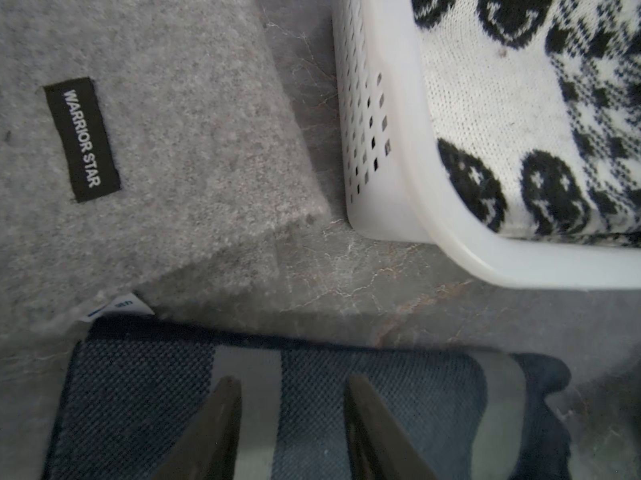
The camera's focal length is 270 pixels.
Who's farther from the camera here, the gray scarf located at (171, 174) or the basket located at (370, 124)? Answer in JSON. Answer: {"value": "basket"}
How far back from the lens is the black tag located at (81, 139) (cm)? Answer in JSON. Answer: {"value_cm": 10.8}
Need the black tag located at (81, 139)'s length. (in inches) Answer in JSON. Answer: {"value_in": 1.9}
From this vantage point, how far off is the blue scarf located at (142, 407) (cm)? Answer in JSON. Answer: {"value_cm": 11.2}
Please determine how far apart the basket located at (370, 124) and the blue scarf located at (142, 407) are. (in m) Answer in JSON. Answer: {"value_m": 0.159}
